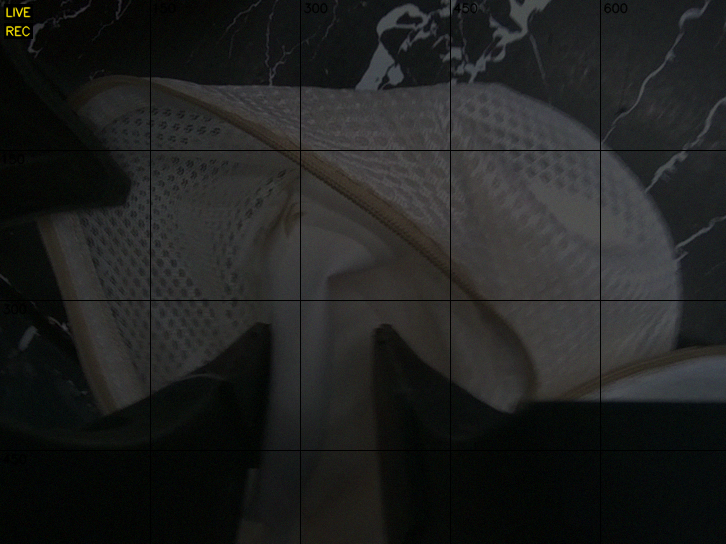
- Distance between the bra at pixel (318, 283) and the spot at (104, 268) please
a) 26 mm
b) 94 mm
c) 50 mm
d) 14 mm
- b) 94 mm
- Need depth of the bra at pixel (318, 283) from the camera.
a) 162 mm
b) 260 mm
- a) 162 mm
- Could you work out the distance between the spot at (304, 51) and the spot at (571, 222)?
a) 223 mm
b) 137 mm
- b) 137 mm
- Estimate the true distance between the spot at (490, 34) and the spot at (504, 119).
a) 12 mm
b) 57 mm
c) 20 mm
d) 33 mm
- b) 57 mm
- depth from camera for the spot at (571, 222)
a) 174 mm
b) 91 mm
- a) 174 mm
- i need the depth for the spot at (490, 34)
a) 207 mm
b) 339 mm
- a) 207 mm
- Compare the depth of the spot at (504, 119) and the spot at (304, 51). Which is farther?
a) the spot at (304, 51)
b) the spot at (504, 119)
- a) the spot at (304, 51)
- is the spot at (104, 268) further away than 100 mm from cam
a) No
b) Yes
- b) Yes
